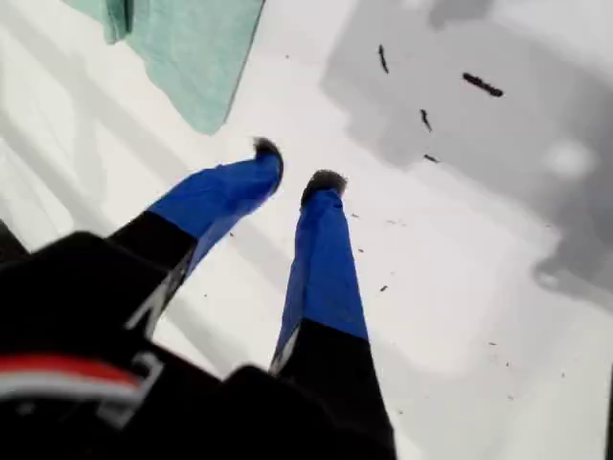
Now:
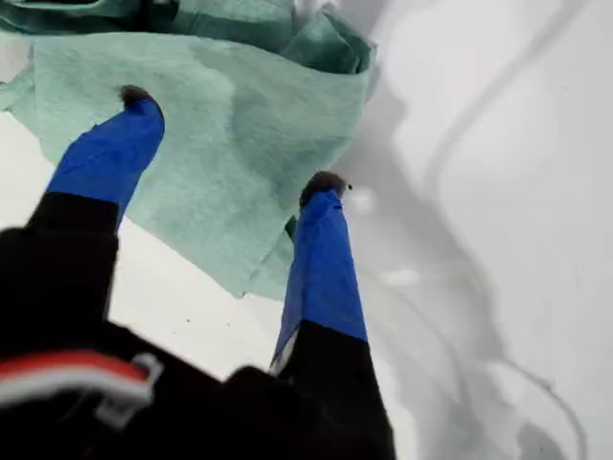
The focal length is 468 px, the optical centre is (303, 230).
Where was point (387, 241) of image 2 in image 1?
out of view
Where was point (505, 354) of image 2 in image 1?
out of view
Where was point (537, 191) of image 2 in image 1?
out of view
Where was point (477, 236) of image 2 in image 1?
out of view
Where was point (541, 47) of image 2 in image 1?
out of view
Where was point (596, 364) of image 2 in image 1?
out of view
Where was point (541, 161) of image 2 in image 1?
out of view
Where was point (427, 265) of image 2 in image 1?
out of view
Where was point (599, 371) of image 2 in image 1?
out of view
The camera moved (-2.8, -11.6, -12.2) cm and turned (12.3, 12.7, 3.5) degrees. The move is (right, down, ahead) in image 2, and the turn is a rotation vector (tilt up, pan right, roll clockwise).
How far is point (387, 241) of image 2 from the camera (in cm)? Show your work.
Match in image 1: out of view, so can't triangulate
Estimated depth ≈ 23.5 cm
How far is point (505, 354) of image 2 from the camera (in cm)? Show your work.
Match in image 1: out of view, so can't triangulate
Estimated depth ≈ 24.4 cm
